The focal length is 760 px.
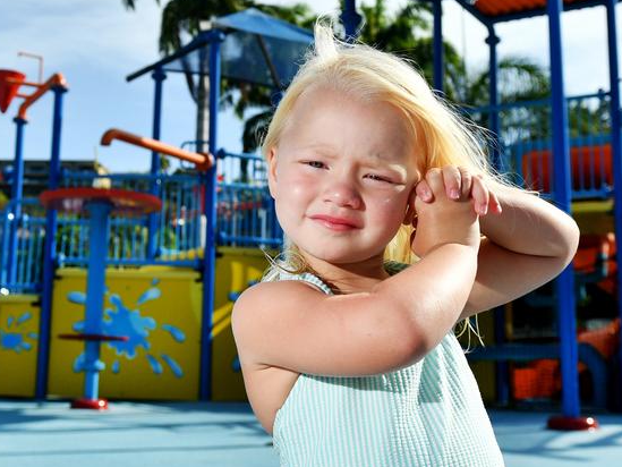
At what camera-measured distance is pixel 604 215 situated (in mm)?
8274

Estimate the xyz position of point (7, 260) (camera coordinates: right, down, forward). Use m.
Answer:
(-3.85, 0.34, 9.71)

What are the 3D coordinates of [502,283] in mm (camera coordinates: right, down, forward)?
(286, 75, 1134)

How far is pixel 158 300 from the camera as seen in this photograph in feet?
30.1

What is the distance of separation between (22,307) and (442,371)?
9268 millimetres

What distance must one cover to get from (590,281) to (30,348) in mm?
6596

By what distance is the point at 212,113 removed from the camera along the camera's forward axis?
31.7 feet

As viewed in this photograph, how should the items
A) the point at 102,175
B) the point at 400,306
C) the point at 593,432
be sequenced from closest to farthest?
the point at 400,306 → the point at 593,432 → the point at 102,175

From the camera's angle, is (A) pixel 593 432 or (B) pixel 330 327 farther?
(A) pixel 593 432

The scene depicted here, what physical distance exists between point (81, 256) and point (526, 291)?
897cm

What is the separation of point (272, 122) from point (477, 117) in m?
13.4

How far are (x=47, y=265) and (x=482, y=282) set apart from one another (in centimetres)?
892

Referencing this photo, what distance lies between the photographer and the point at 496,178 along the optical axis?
1.25 m

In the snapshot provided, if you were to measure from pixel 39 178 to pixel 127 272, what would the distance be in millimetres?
41607

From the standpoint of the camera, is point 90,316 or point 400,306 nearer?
point 400,306

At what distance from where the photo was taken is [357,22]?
6541 mm

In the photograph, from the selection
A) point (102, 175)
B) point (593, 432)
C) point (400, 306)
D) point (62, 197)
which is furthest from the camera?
point (102, 175)

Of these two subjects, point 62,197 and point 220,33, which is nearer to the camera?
point 62,197

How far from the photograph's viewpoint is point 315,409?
0.94 m

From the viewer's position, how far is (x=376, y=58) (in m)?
1.09

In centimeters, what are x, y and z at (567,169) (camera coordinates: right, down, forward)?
(203, -51, 604)

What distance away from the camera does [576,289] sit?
335 inches

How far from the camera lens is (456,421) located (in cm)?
98
